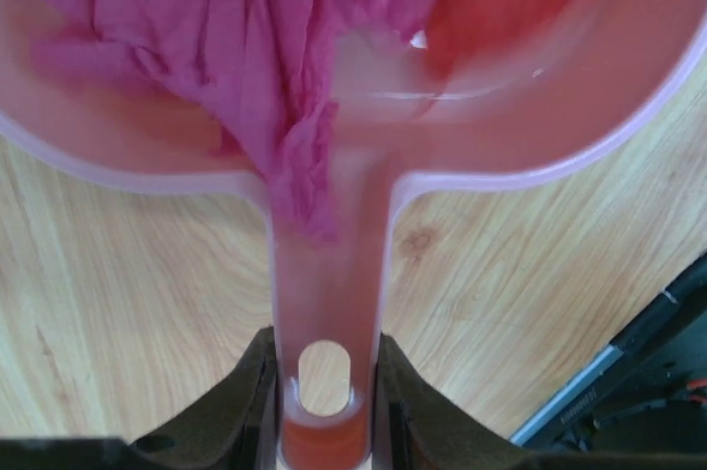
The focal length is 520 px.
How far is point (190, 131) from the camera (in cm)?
11.3
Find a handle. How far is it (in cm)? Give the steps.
Location: (327, 273)
Opposite edges: (274, 310), (379, 321)
Size in pixels = sqrt((379 - 274)^2 + (321 - 310)^2) = 106 px
Real size ≈ 2.4 cm
Depth = focal length * real size / size in pixels = 520 * 2.4 / 106 = 11.8 cm
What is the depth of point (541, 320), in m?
0.227
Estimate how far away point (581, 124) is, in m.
0.106
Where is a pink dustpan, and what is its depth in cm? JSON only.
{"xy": [507, 127], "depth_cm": 11.6}
